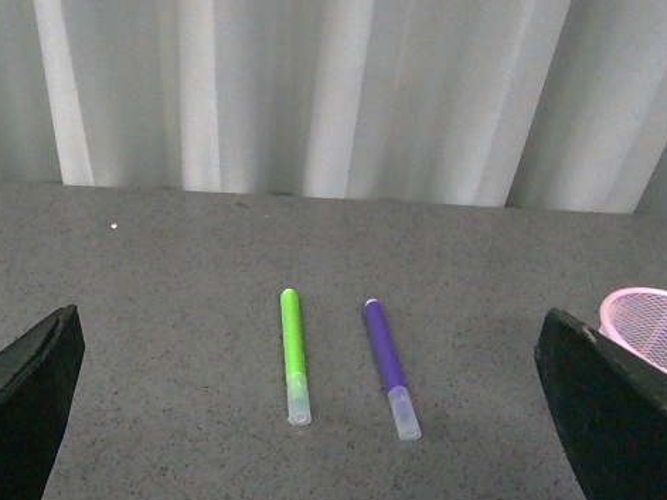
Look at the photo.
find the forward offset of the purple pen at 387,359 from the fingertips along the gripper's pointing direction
~24.9cm.
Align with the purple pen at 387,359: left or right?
Right.
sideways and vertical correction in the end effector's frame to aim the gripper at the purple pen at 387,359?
Right 9.7cm, then down 25.2cm.
